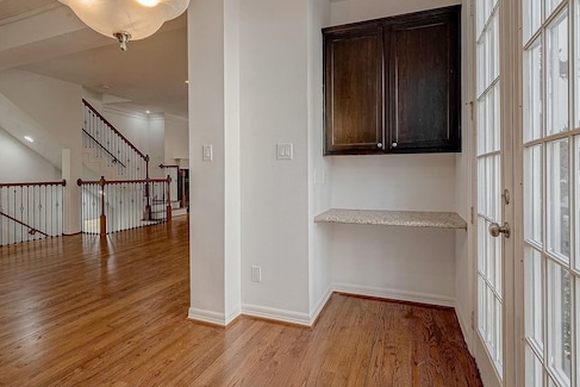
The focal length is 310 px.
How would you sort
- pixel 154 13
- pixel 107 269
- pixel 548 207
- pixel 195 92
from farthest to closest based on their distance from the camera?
pixel 107 269 > pixel 195 92 > pixel 154 13 > pixel 548 207

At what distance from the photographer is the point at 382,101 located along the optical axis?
2383 millimetres

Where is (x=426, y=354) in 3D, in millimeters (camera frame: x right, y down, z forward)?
(856, 992, 2001)

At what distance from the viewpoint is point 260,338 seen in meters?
2.22

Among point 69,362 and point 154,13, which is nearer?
point 154,13

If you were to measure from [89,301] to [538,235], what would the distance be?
3298 mm

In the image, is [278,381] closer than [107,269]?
Yes

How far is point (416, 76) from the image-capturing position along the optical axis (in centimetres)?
228

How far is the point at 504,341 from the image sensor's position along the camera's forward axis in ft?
4.33

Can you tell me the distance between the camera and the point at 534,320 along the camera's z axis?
1.10 m

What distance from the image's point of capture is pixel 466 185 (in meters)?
2.09

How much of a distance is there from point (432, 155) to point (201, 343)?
2.26 meters

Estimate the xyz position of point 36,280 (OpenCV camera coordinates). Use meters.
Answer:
(-2.69, 0.91, 3.47)

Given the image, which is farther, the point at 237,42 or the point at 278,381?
the point at 237,42

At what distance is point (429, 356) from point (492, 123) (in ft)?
4.70

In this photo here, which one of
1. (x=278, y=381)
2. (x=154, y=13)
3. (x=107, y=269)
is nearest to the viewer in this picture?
(x=154, y=13)

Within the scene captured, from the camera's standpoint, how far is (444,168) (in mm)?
2583

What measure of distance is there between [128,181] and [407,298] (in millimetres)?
6238

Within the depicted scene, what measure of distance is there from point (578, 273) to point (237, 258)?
6.83 ft

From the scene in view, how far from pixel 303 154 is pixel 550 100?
60.0 inches

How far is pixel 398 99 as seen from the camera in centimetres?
234

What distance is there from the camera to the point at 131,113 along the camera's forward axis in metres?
8.95

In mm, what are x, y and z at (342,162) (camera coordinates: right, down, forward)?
(488, -295, 2867)
